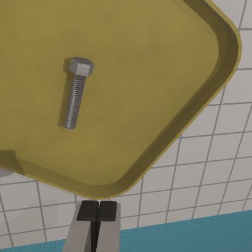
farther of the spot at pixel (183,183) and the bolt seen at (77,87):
The spot at pixel (183,183)
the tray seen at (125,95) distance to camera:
0.265 m
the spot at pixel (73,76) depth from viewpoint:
0.245 m
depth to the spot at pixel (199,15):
0.240 m
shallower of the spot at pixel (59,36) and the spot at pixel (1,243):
The spot at pixel (59,36)
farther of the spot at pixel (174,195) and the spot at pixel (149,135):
The spot at pixel (174,195)
